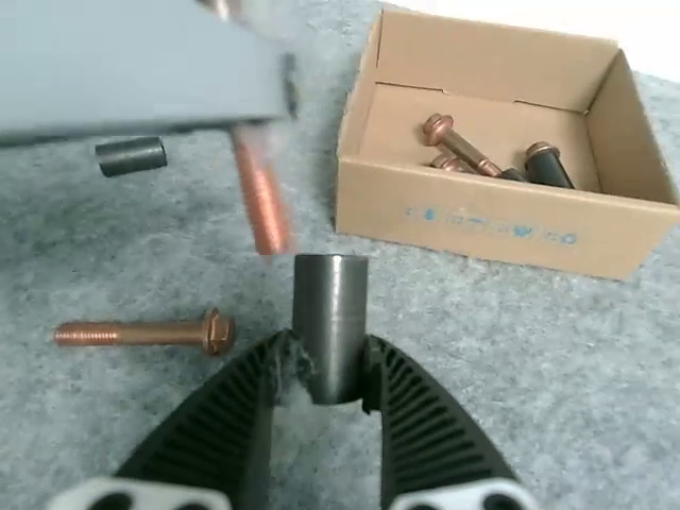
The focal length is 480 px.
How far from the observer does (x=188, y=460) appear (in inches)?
3.16

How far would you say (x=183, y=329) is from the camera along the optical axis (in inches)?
7.86

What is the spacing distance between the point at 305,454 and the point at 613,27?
1.241ft

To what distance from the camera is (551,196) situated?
20.6 centimetres

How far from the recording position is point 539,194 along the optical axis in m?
0.206

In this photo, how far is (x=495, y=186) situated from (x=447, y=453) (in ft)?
0.476

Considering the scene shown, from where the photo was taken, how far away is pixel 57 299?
21.4cm

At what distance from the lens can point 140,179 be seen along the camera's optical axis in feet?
0.871

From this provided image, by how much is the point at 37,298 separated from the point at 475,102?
28.3 cm

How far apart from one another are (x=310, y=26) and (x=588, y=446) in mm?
354

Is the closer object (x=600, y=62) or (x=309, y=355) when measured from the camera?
(x=309, y=355)

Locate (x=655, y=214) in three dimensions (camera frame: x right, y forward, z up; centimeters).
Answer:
(12.8, 20.4, 1.8)

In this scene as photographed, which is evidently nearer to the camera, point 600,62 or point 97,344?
point 97,344

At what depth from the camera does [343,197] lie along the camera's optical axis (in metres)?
0.227

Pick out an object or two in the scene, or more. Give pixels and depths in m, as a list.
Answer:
- box [372, 203]: 0.227 m
- sleeve [330, 308]: 0.123 m

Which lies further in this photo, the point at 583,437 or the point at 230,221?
the point at 230,221

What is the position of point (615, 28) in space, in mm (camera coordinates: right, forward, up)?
(201, 365, 173)

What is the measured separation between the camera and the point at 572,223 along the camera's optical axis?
21.6 cm
